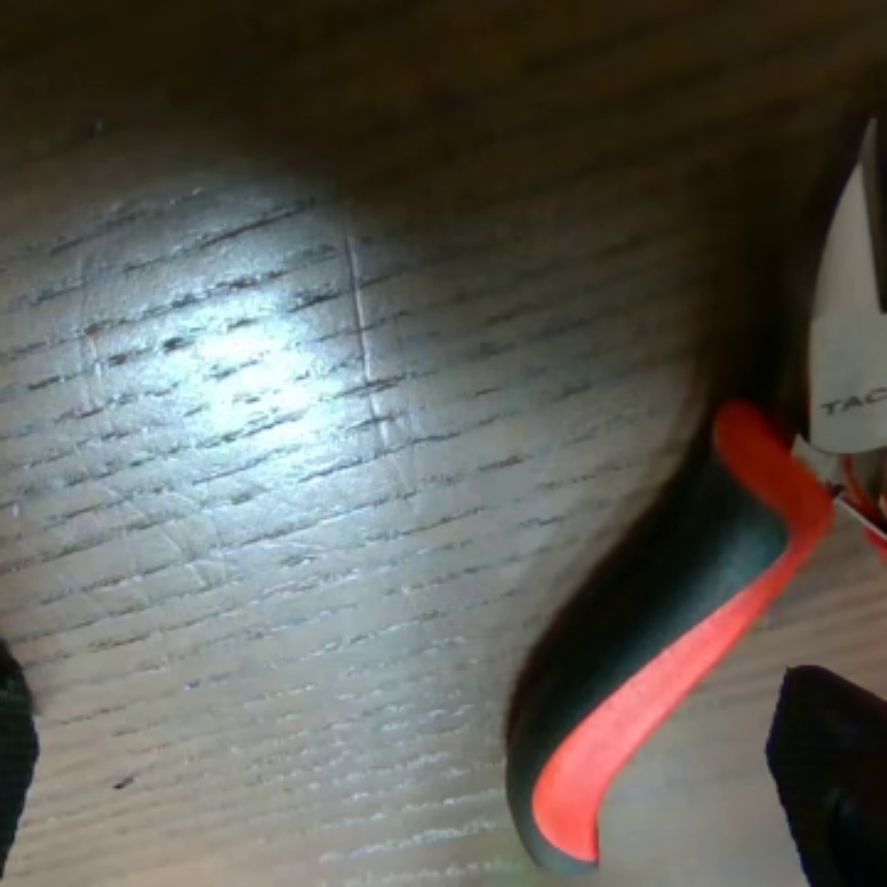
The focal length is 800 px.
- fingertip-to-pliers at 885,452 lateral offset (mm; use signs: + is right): 47
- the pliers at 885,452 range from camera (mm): 75
